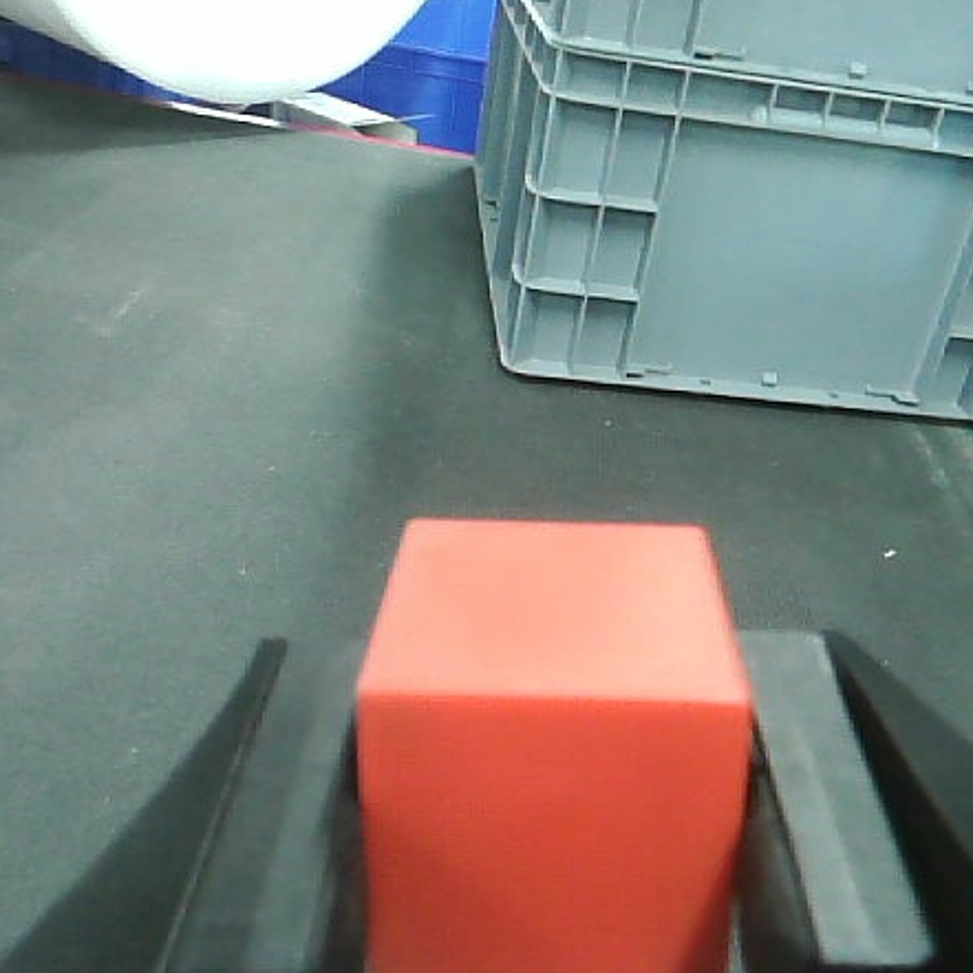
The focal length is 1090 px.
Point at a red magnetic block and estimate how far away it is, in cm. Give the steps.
Pixel: (554, 738)
Opposite edges: (356, 747), (751, 747)
Apparent size = 751 - 356 = 395 px
Physical size ≈ 3.2 cm
Depth = focal length · physical size / apparent size = 1090 · 3.2 / 395 = 8.8 cm
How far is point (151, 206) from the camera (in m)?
0.973
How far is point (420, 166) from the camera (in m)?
1.220
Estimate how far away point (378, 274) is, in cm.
91.2
